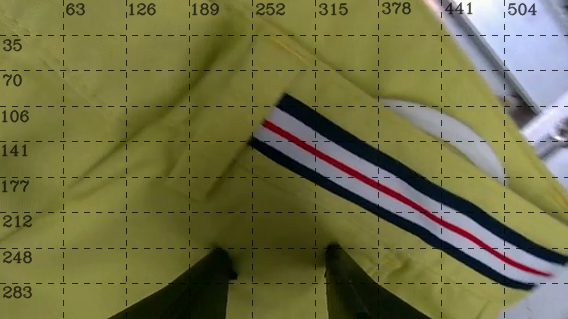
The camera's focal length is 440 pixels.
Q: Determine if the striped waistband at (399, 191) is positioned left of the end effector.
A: no
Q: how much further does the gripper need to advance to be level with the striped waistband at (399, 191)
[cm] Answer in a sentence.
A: The approach-axis offset between the TCP and the striped waistband at (399, 191) is 0.7cm.
